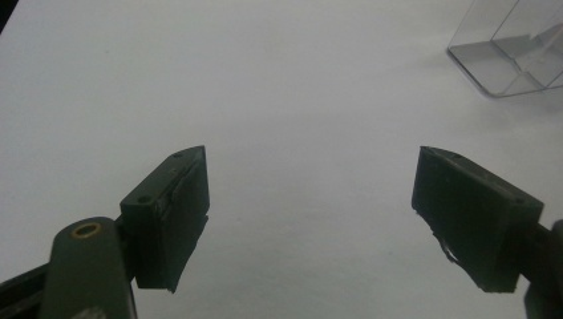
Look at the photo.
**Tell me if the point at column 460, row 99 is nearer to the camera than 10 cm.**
no

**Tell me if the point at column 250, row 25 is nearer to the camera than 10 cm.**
no

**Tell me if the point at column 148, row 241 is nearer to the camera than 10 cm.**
yes

